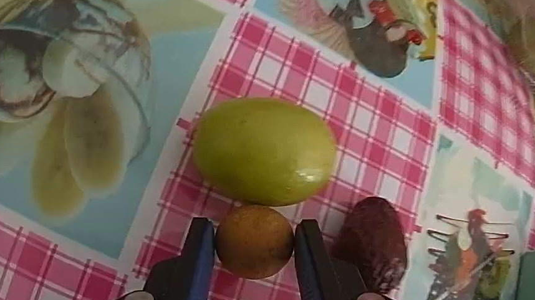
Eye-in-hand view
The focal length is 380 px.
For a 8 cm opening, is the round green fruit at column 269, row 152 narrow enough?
Yes.
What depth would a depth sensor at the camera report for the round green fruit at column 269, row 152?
~12.3 cm.
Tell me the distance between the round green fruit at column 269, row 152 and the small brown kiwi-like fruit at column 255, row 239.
~2.9 cm.
